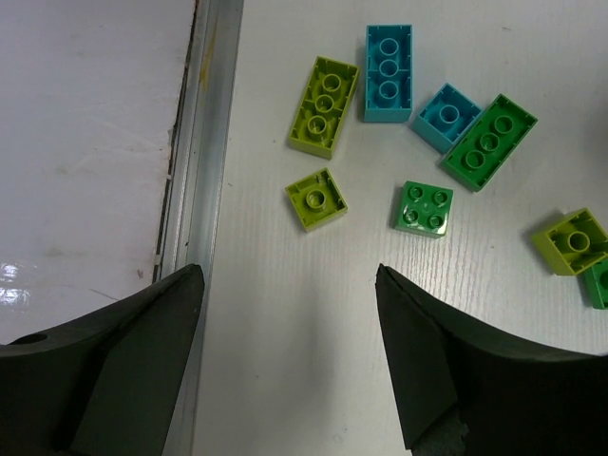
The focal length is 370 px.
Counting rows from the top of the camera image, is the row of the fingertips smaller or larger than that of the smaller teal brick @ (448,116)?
larger
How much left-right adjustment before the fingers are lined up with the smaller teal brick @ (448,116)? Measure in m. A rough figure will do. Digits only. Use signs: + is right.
+0.11
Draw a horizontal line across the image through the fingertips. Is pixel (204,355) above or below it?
below
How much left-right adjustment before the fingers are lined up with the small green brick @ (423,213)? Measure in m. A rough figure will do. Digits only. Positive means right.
+0.08
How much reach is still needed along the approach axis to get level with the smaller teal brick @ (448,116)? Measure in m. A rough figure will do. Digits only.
0.14
